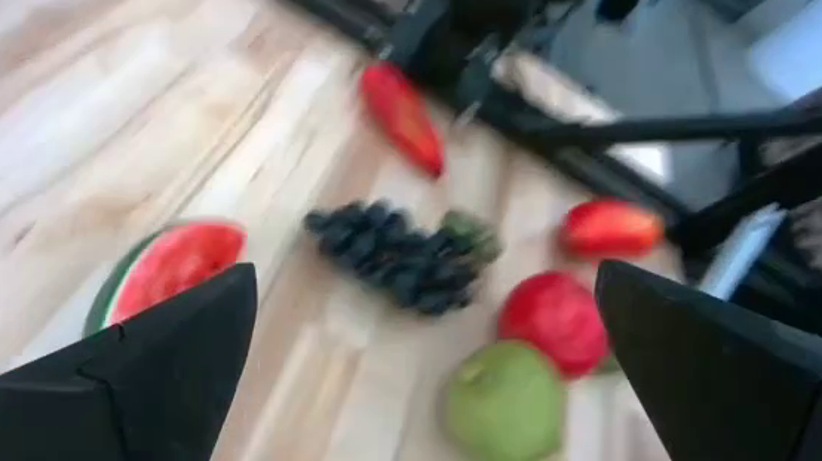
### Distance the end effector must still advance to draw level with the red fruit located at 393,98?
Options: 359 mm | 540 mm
359 mm

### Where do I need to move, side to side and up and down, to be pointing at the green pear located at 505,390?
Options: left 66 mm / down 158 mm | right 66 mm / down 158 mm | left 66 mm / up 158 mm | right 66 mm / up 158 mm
right 66 mm / down 158 mm

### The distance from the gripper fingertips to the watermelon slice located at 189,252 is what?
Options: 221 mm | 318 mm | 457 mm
221 mm

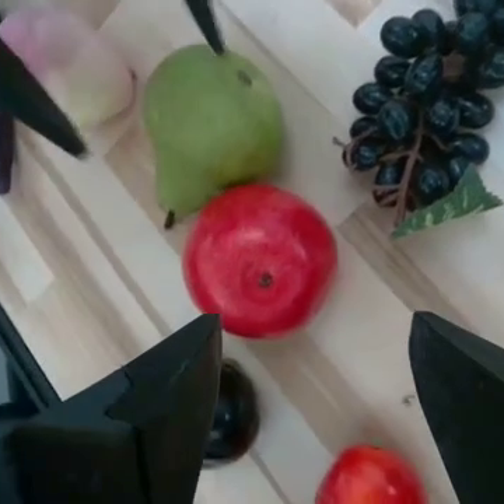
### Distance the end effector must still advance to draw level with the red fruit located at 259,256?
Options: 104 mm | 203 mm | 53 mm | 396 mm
104 mm

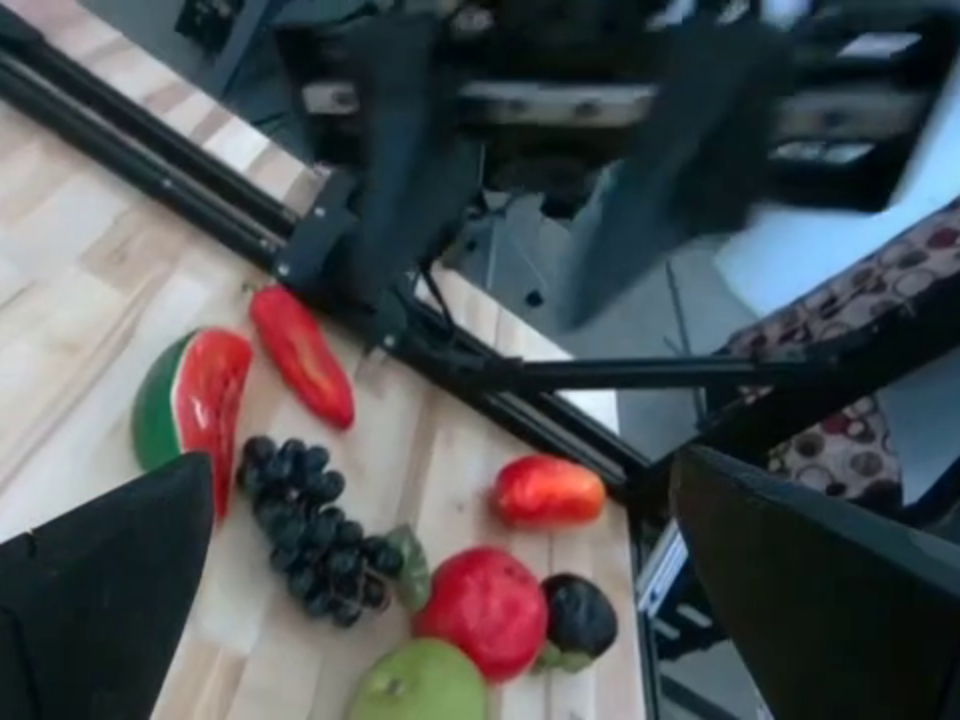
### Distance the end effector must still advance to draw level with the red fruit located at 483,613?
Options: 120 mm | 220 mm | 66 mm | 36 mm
220 mm

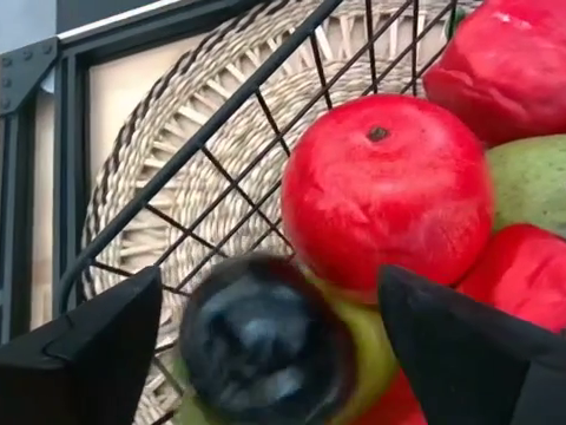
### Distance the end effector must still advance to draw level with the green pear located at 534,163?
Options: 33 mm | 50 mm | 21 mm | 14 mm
50 mm

